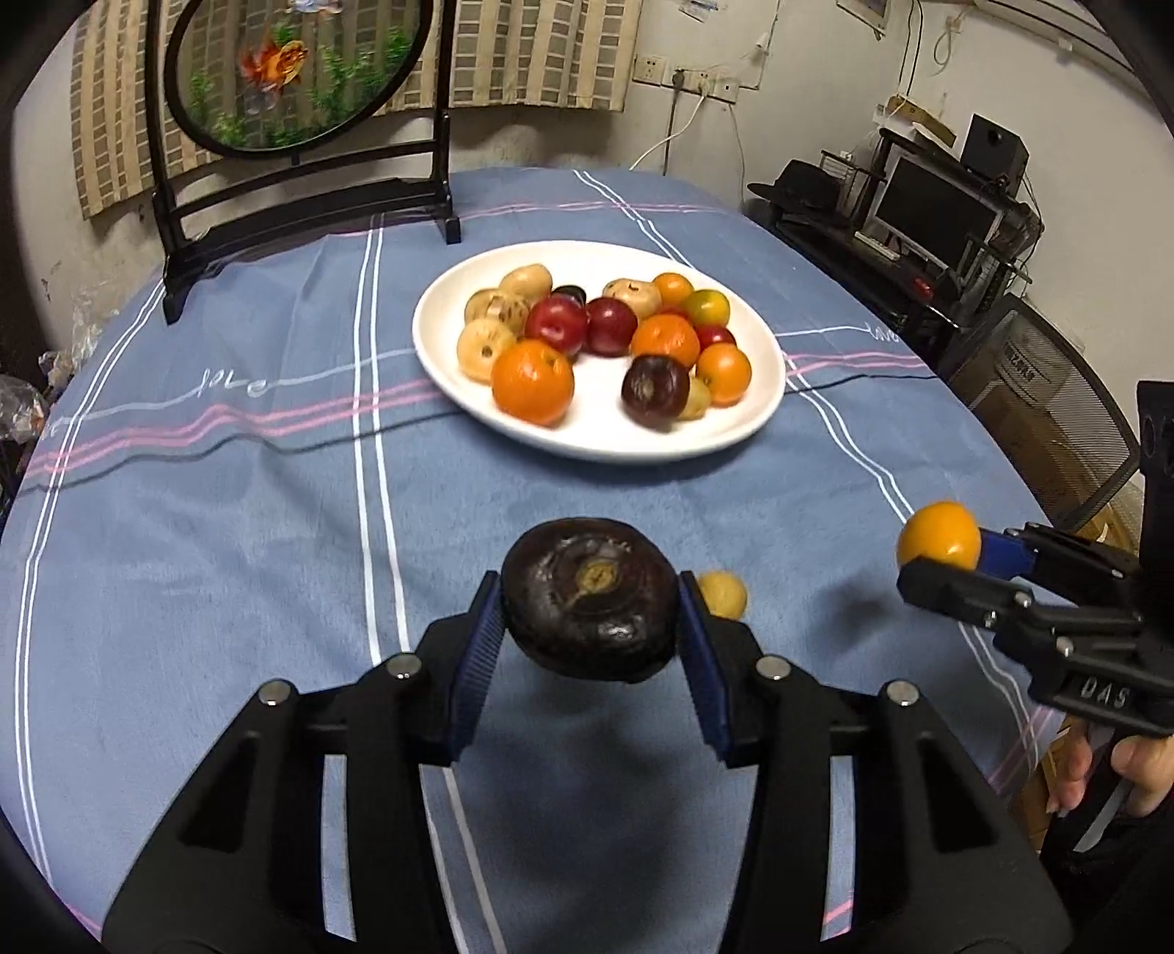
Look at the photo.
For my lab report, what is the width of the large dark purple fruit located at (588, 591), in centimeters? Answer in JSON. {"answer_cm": 4.3}
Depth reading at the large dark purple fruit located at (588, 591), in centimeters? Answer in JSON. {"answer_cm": 10.3}
